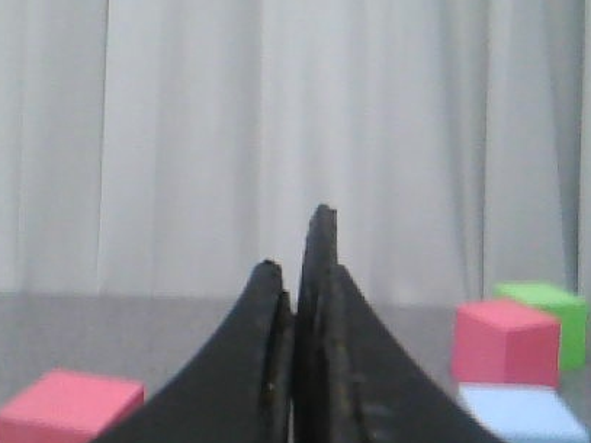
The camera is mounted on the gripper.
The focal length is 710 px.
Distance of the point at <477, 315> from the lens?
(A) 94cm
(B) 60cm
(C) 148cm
B

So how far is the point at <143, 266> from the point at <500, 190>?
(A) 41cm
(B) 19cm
A

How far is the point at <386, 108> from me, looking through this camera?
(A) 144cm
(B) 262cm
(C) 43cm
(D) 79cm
D

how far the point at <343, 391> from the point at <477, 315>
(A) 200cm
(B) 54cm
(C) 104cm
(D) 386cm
B

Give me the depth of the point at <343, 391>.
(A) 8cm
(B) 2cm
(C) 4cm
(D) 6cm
A

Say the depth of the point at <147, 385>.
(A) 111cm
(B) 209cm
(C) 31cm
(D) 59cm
D

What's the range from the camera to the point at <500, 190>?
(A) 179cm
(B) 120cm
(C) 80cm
C

